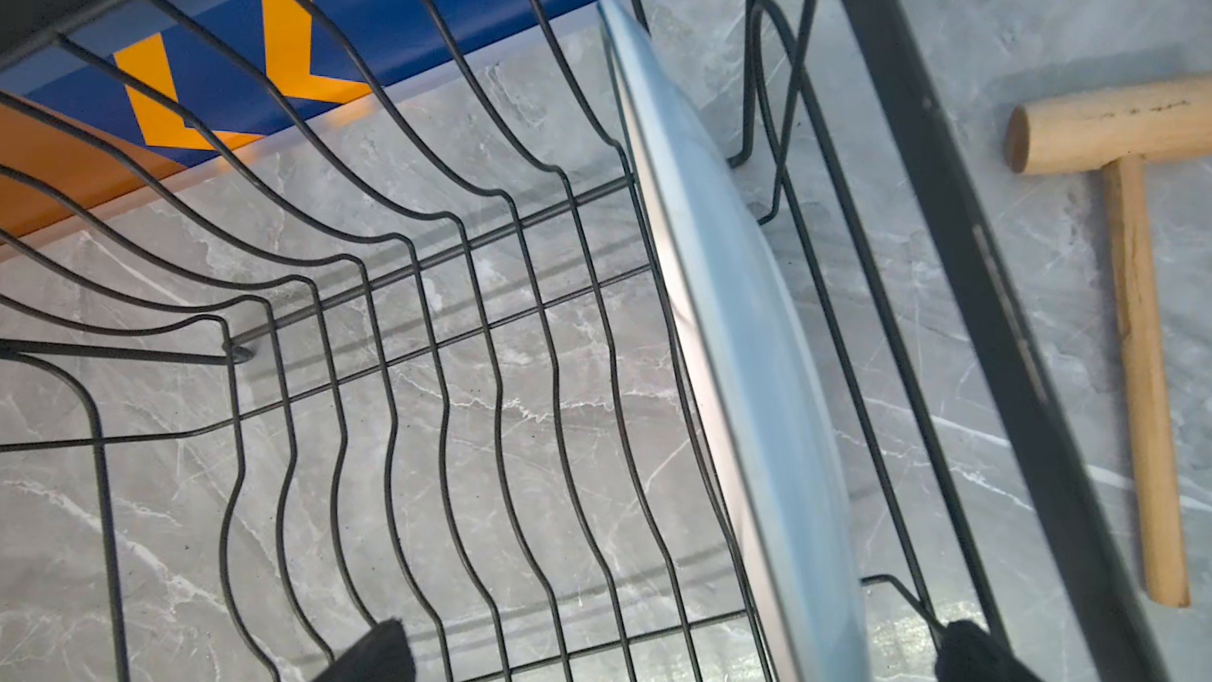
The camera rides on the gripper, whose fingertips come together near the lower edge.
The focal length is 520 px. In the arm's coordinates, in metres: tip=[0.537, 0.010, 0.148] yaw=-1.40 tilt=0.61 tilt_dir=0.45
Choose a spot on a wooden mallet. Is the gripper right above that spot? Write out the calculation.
Wooden mallet: at (1138, 263)
Spot straight below the gripper: (734, 514)
Gap right in the picture ≈ 0.152 m
Gap up in the picture ≈ 0.091 m
Picture right, in the arm's axes = (cos(yaw), sin(yaw)) = (cos(-1.40), sin(-1.40)) = (0.170, -0.985)
Picture up, in the arm's axes = (-sin(yaw), cos(yaw)) = (0.985, 0.170)
Move = gap right × picture right + gap up × picture up = 0.152 × (0.170, -0.985) + 0.091 × (0.985, 0.170) = (0.115, -0.134) m
New position = tip + move = (0.537, 0.010) + (0.115, -0.134) = (0.652, -0.124) m
Distance to move = √(0.115² + (-0.134)²) = 0.177 m
Lined up (within 0.02 m)? 0.177 ≥ 0.02, so no
